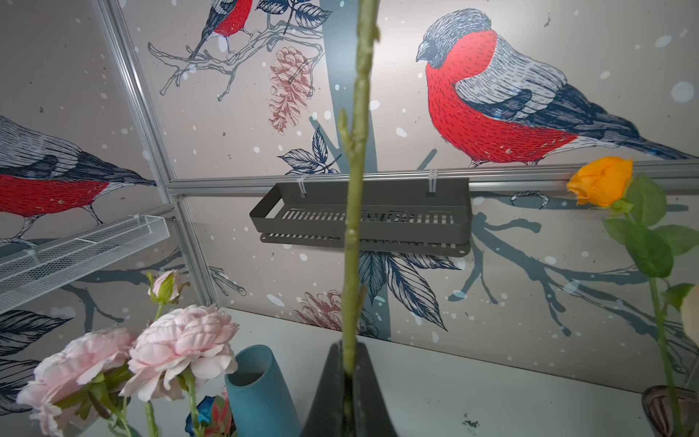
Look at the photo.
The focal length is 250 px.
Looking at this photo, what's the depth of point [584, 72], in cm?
37.2 centimeters

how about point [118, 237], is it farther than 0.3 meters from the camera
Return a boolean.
True

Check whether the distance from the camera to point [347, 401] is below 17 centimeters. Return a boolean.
True

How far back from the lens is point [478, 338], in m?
0.581 meters

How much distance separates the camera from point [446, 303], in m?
0.585 meters

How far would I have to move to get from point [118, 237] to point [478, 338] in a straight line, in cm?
90.0 centimeters

